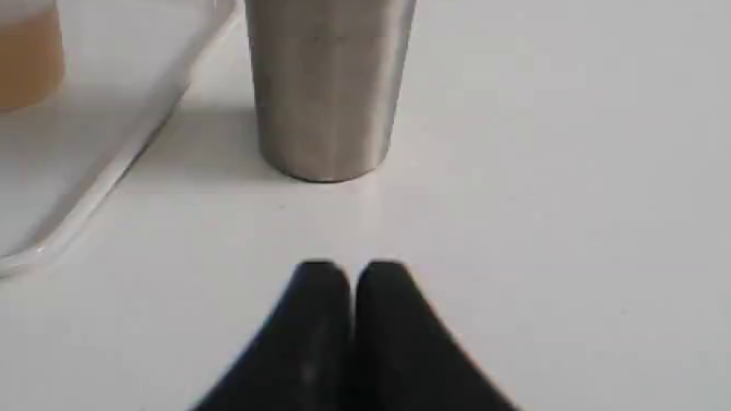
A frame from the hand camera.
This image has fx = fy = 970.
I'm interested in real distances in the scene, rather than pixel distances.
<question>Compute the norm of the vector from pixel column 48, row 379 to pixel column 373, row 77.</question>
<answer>approximately 7.3 in</answer>
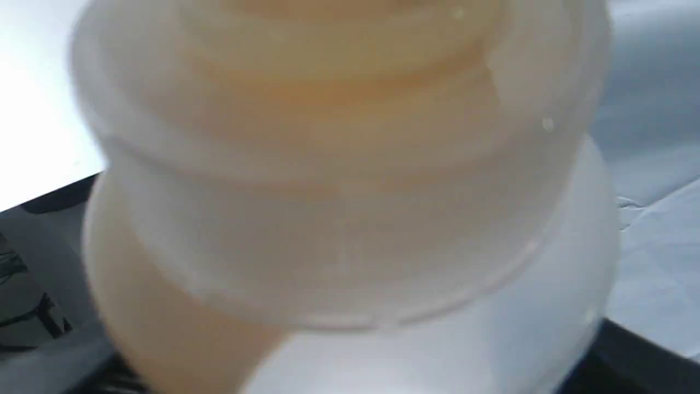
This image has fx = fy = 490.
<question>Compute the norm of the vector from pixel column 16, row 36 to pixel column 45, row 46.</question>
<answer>approximately 0.7 in</answer>
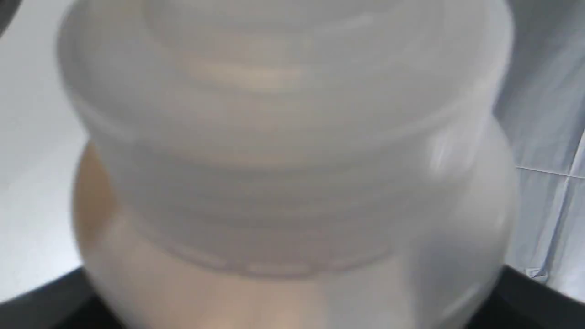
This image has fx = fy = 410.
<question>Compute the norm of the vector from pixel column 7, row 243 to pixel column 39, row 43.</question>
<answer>approximately 4.5 in</answer>
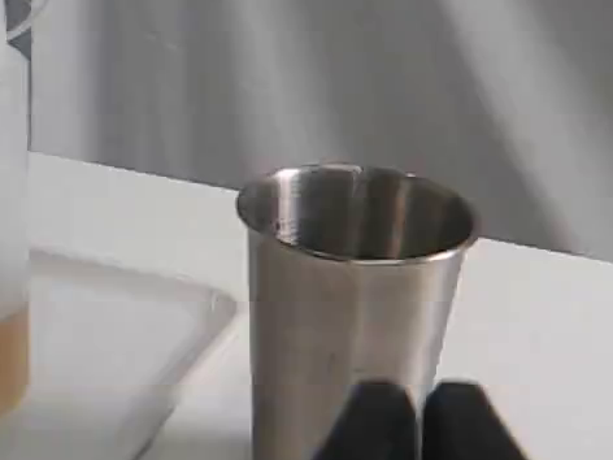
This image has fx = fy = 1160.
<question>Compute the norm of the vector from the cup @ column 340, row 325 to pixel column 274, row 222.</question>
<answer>approximately 2.6 in</answer>
